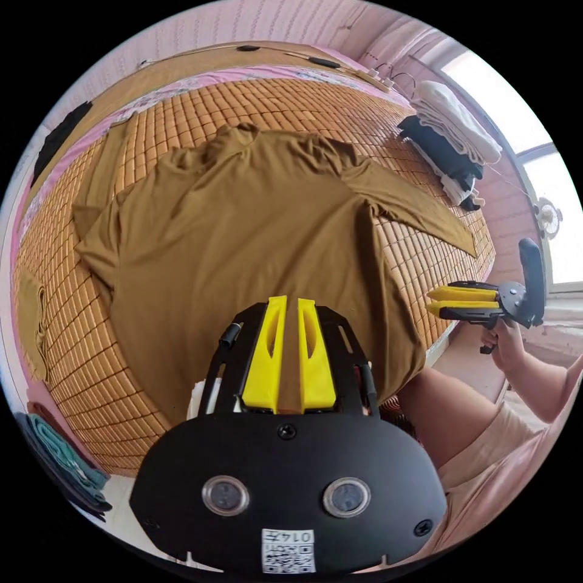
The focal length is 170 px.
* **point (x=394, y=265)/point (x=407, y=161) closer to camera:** Point (x=394, y=265).
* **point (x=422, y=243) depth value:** 32.7 centimeters.
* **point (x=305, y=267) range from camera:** 25.6 centimeters.
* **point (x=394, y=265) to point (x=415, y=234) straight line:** 11.9 centimeters.
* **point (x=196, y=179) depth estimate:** 21.5 centimeters.
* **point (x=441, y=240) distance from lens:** 35.4 centimeters.
